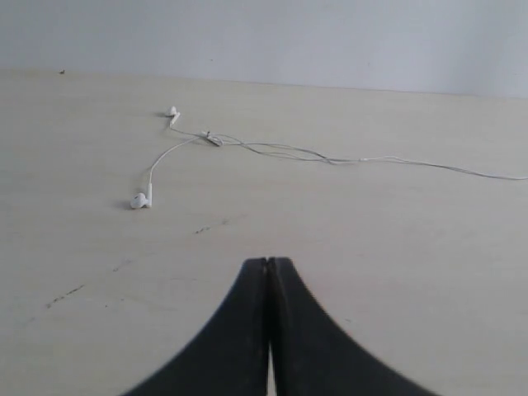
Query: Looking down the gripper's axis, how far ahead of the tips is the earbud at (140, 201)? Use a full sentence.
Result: In the gripper's forward direction, the gap from the tips to the earbud at (140, 201) measures 26.9 cm.
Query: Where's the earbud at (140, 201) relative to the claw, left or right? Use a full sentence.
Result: The earbud at (140, 201) lies to the gripper's left.
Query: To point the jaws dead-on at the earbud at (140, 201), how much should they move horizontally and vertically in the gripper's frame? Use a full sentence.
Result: Aligning the claw with the earbud at (140, 201) in the gripper's frame takes 12.3 cm to the left and 9.0 cm down.
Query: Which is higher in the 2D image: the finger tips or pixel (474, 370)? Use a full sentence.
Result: In the 2D image, the finger tips appear higher than pixel (474, 370).
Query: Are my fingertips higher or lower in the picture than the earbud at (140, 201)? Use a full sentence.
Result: The fingertips are lower in the picture.
